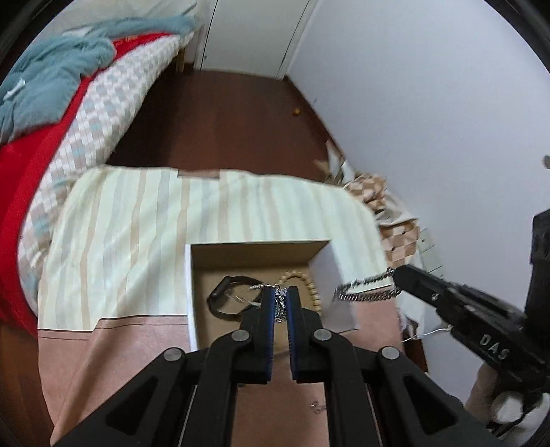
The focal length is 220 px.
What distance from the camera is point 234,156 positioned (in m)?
1.077

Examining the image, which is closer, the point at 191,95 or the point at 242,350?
the point at 242,350

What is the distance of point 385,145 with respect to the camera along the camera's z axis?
93.5 cm

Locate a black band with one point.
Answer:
[227, 296]

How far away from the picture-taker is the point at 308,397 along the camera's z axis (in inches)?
8.43

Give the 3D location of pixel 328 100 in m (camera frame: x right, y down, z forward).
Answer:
(0.374, -0.878, 1.344)

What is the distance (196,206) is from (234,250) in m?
0.111

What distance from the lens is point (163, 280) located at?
240 millimetres

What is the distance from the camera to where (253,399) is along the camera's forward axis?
7.76 inches

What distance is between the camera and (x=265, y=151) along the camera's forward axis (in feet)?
3.865

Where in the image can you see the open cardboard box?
[195, 278]

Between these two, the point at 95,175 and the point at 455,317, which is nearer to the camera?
the point at 455,317

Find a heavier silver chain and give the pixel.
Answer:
(363, 291)

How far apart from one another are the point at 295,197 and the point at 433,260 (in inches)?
27.85

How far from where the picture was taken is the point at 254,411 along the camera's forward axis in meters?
0.188

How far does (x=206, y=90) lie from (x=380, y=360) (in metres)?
1.831

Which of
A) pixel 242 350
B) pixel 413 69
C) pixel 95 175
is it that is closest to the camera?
pixel 242 350

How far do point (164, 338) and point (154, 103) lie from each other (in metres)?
1.506

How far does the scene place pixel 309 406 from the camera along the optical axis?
20.6 cm

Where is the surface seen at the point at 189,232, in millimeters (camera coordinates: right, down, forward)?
(-115, 11, 279)

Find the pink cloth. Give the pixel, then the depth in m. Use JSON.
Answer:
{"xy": [110, 353], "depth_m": 0.162}

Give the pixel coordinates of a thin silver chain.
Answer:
(279, 307)

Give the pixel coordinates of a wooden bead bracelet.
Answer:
[311,289]
